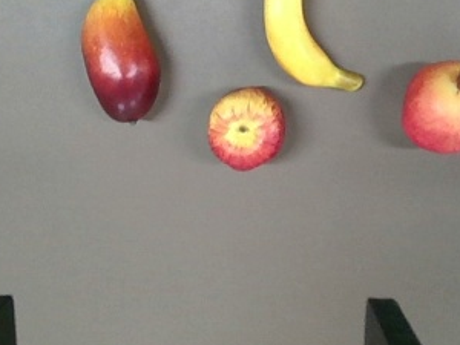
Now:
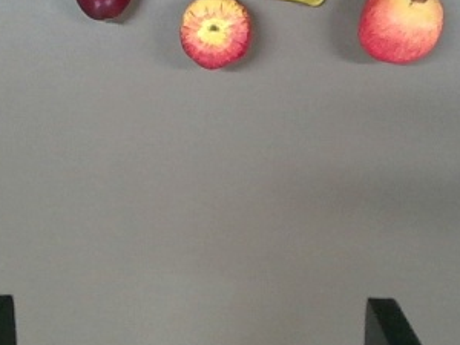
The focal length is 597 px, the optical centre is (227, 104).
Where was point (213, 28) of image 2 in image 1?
[242, 129]
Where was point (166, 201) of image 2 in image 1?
[208, 301]
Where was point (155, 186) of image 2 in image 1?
[196, 286]
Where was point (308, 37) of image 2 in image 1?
[348, 123]
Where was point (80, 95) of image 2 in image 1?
[112, 196]
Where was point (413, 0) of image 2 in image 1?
out of view
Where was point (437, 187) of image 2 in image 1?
out of view
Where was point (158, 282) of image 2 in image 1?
out of view
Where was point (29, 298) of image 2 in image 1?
out of view
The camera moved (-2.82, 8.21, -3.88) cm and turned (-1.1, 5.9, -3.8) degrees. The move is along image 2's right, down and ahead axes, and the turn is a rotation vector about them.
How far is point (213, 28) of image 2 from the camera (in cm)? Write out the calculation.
Match in image 1: (242, 129)
Lens distortion: small
Corrected for the turn = (242, 129) rotated by (1.1, -5.9, 3.8) degrees = (179, 116)
Disparity in y = 116 - 28 = 88 px
Pixels from centre = 116 - 104 = 12 px
Depth = (focal length * move down - pixels from centre * move ahead) / disparity = (597 * 8.21 - 12 * (-3.88)) / 88 = (4901.37 - (-46.56)) / 88 = 4947.93 / 88 = 56.2 cm
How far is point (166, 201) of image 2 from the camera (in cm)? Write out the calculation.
Match in image 1: (208, 301)
Lens distortion: small
Corrected for the turn = (208, 301) rotated by (1.1, -5.9, 3.8) degrees = (134, 286)
Disparity in y = 286 - 201 = 85 px
Pixels from centre = 286 - 104 = 182 px
Depth = (focal length * move down - pixels from centre * move ahead) / disparity = (597 * 8.21 - 182 * (-3.88)) / 85 = (4901.37 - (-706.16)) / 85 = 5607.53 / 85 = 66.0 cm
